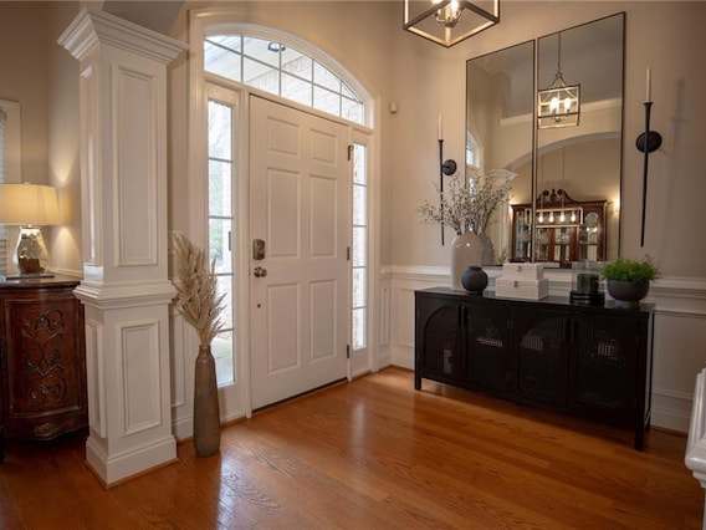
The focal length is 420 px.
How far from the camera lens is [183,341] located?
2554 millimetres

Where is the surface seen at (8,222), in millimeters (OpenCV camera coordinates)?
(-2176, -271, 2686)

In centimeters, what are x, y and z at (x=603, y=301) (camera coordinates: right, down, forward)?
(157, 23, 264)

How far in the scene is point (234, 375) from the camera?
2.86 metres

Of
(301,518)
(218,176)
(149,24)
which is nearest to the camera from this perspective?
(301,518)

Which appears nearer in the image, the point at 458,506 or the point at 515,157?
the point at 458,506

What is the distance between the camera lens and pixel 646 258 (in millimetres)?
2696

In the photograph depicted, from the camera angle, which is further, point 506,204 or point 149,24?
point 506,204

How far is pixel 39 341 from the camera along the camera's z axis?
2313 mm

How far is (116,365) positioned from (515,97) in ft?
10.6

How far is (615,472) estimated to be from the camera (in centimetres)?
220

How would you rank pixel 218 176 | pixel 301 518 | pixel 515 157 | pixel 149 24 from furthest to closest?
pixel 515 157 → pixel 218 176 → pixel 149 24 → pixel 301 518

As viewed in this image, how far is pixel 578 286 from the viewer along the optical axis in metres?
2.72

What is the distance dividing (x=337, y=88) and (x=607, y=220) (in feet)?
7.62

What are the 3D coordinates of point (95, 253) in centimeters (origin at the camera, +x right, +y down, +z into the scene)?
(-130, -6, 215)

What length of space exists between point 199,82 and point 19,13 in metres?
1.77

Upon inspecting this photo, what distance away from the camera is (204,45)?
8.58 feet

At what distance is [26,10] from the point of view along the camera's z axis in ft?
10.2

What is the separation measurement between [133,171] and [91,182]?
23 centimetres

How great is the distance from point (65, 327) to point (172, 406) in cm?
74

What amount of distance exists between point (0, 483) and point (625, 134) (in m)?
4.09

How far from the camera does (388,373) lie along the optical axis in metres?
3.86
